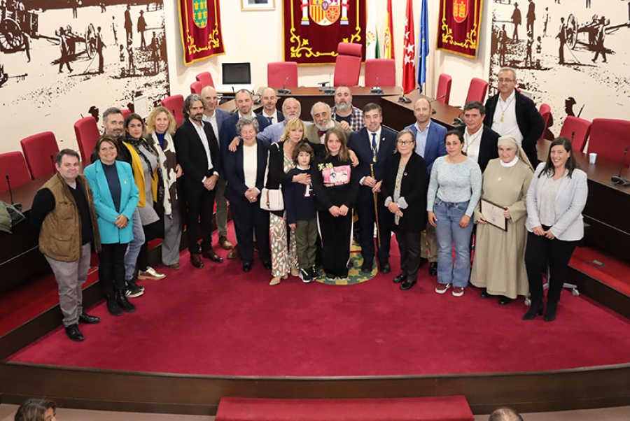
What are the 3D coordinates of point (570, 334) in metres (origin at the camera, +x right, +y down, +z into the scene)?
(1.83, 0.89, 4.51)

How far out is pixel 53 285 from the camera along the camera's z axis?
16.5 ft

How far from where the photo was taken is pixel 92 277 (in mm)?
5211

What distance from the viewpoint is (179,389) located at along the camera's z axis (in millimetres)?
4082

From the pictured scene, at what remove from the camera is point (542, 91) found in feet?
28.3

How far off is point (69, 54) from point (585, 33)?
6294 mm

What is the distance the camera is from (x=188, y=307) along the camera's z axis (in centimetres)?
500

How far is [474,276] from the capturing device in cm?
509

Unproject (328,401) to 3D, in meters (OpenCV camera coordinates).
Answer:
(0.09, 1.23, 4.04)

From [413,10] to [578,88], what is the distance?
15.1 feet

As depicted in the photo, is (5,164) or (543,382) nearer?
(543,382)

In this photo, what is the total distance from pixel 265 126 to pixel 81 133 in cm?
199

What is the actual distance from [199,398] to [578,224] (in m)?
2.84

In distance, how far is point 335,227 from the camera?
524 cm

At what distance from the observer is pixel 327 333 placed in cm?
459

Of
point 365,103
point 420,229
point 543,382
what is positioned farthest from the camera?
point 365,103

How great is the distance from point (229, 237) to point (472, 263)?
97.5 inches

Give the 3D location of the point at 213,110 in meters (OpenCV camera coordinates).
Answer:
(-0.95, -0.94, 5.89)

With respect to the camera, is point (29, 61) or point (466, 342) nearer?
point (466, 342)

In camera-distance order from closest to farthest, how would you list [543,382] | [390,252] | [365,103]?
[543,382] < [390,252] < [365,103]

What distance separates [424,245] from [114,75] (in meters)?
5.27

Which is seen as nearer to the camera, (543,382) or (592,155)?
(543,382)

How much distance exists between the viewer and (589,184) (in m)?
5.37
